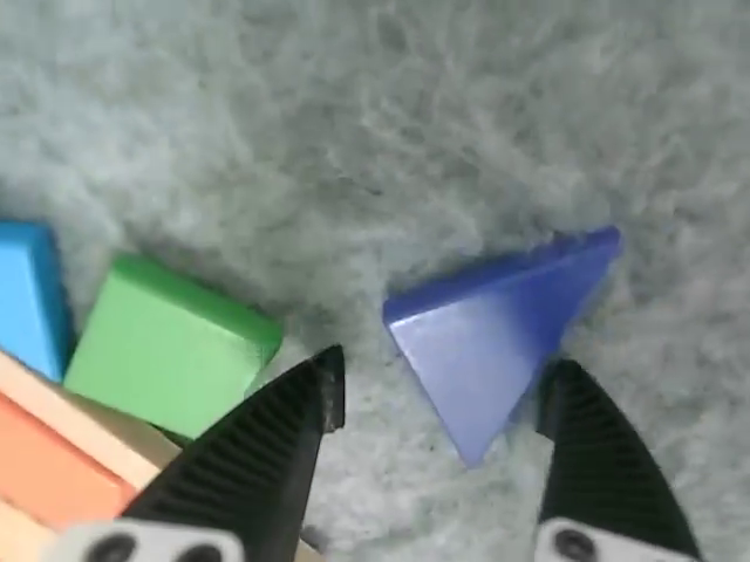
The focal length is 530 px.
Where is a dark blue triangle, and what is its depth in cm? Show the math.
Pixel: (499, 322)
Edge pixels: (423, 386), (597, 285)
Apparent size = √((597 − 423)² + (386 − 285)²) = 201 px
Real size ≈ 4.2 cm
Distance from the camera = focal length × real size ÷ apparent size = 530 × 4.2 ÷ 201 = 11.1 cm
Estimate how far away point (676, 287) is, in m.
0.108
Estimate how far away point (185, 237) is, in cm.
10.7
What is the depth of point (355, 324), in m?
0.117
